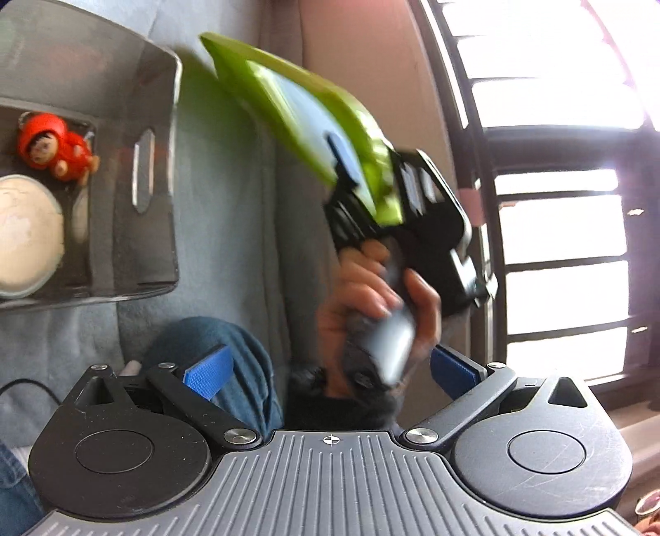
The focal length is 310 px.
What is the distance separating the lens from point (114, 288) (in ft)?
0.77

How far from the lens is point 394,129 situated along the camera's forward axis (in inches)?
23.81

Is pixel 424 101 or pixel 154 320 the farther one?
pixel 424 101

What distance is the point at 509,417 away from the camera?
2.42 inches

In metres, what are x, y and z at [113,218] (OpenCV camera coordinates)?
(-0.209, -0.052, 0.239)

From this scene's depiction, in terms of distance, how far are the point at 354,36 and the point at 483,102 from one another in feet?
1.19

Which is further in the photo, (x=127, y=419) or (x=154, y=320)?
(x=154, y=320)

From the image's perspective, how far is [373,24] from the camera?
0.59m

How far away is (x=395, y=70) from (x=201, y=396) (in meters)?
0.75

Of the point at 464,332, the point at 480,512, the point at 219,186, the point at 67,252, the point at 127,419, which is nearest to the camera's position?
the point at 480,512

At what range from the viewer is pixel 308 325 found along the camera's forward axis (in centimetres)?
52.3

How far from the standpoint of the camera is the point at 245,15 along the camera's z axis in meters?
0.43

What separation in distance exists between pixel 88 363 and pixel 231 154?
33.9 centimetres

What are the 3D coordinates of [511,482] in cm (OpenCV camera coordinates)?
(3.5, 4.0, 4.0)

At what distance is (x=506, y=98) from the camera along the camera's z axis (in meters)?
0.55

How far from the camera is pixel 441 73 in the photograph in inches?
21.75

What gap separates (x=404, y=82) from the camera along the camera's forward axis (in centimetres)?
58.6

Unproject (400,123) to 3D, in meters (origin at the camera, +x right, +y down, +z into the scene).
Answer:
(0.154, -0.324, 0.599)

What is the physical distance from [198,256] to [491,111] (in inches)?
26.82

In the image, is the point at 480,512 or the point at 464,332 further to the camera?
the point at 464,332

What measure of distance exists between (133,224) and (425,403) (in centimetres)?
56.9

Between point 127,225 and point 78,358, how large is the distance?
0.460 feet

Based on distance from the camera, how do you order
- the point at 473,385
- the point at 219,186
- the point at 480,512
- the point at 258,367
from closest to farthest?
the point at 480,512, the point at 473,385, the point at 258,367, the point at 219,186
